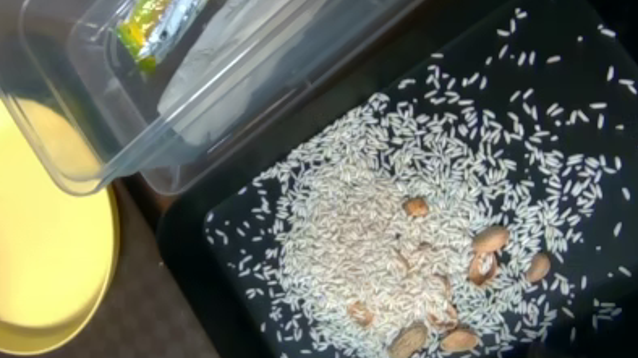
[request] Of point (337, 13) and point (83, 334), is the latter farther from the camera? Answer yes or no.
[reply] yes
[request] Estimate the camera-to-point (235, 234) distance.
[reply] 32.8cm
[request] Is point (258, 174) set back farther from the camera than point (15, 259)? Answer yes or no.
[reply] no
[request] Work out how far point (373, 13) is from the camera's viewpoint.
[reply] 29.5cm
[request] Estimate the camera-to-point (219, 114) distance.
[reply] 30.3cm
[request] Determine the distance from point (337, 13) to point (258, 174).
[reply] 10.4cm
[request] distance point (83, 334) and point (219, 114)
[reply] 19.7cm
